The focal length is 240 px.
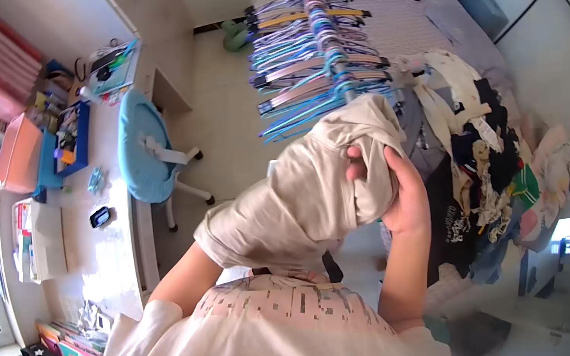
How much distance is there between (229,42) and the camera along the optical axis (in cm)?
139.6

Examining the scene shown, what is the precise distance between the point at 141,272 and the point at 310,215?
0.701 meters

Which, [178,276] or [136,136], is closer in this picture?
[178,276]

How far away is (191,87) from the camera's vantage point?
1382 millimetres

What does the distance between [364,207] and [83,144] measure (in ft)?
3.336

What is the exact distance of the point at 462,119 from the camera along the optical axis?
69.1 cm

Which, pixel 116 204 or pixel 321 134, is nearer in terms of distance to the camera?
pixel 321 134

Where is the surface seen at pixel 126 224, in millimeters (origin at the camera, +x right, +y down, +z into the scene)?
(-532, 163, 659)

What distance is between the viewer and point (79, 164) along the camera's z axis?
0.679 meters

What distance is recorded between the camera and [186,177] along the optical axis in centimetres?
140.4

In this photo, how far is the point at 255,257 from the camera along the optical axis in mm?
339

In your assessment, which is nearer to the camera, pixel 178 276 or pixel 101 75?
pixel 178 276

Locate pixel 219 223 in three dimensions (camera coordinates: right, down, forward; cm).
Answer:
(-8.7, 6.0, 30.1)

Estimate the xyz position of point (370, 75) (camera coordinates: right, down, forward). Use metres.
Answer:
(0.223, -0.262, 0.541)

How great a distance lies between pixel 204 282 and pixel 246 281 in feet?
0.259

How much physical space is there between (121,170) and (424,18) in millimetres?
1639

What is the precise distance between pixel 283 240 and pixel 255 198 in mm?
70

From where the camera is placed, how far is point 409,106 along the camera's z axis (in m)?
0.807

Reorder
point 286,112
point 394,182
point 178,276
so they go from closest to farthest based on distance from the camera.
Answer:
point 394,182 → point 178,276 → point 286,112

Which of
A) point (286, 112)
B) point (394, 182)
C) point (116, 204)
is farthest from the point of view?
point (116, 204)

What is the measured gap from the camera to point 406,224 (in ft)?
0.879

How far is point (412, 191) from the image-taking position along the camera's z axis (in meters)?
0.251

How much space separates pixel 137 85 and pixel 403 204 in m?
0.953
